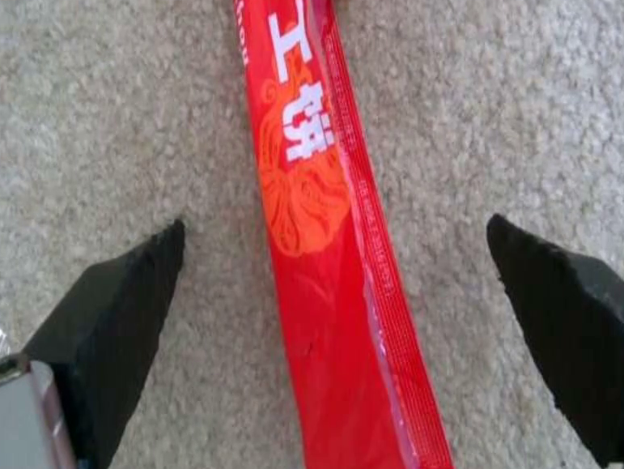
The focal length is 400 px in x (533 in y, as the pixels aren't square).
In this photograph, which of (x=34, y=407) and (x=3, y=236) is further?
(x=3, y=236)

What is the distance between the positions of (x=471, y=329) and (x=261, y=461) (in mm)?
77

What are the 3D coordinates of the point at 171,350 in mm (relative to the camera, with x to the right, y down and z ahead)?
(-43, 27, 120)

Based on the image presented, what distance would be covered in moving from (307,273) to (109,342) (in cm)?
4.7

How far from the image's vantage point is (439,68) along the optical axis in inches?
5.33

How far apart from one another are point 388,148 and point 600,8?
0.09 m

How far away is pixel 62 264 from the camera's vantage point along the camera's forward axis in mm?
118

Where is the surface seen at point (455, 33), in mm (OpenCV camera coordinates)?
(50, -52, 137)

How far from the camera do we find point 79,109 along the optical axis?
4.73 inches

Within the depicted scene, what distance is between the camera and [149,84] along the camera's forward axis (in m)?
0.12

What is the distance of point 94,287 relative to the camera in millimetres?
87

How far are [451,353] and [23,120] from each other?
0.479 feet

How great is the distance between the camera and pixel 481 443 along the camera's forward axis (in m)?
0.13

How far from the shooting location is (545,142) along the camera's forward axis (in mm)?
139

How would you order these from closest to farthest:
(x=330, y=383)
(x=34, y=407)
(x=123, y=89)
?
1. (x=34, y=407)
2. (x=330, y=383)
3. (x=123, y=89)

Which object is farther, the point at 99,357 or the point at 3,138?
the point at 3,138

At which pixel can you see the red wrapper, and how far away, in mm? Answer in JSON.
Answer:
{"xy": [325, 273], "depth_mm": 101}

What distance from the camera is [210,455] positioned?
12.0 centimetres
